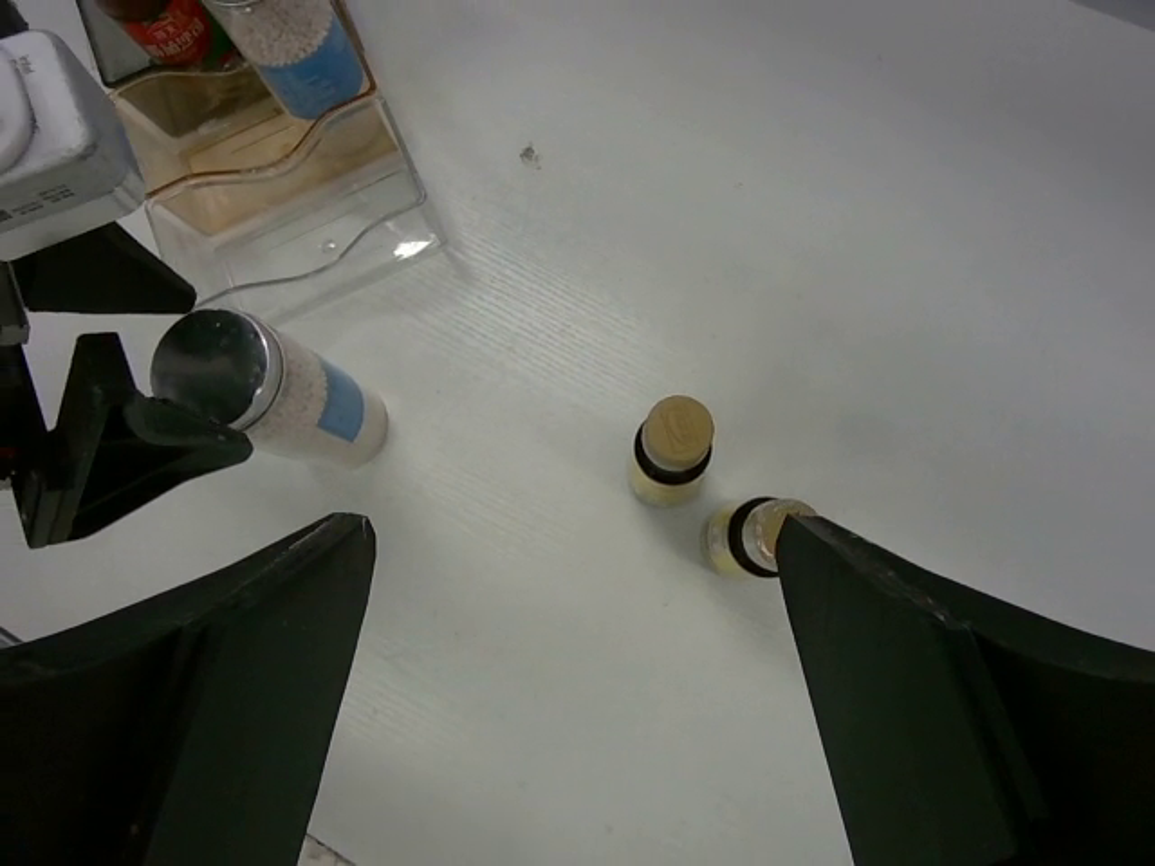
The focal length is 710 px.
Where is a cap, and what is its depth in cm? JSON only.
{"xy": [679, 424], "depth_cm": 28.7}
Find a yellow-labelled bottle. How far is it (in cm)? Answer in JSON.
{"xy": [740, 536], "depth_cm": 30.9}
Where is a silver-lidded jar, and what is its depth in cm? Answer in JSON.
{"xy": [246, 377], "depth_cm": 30.8}
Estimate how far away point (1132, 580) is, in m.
0.398
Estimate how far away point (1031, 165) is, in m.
0.446
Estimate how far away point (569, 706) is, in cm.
41.3
